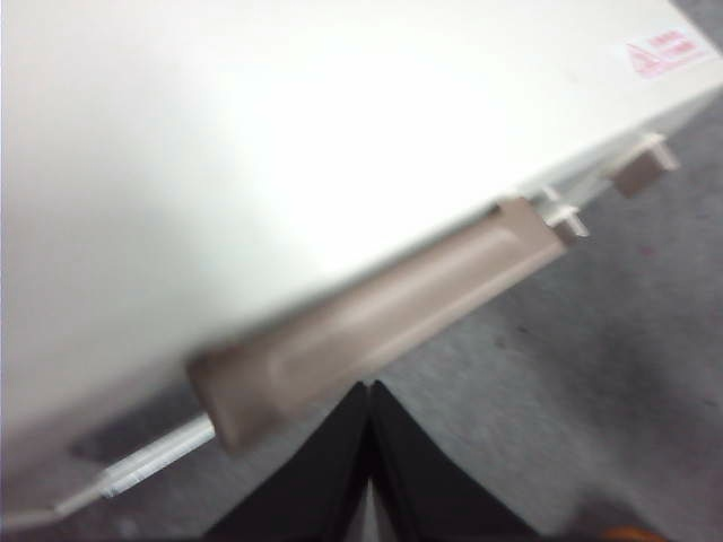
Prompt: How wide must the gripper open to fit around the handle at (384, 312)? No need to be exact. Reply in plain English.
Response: The estimated width of the handle at (384, 312) is 3 centimetres.

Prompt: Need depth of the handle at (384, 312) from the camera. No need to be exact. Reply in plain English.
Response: The depth of the handle at (384, 312) is 16 centimetres.

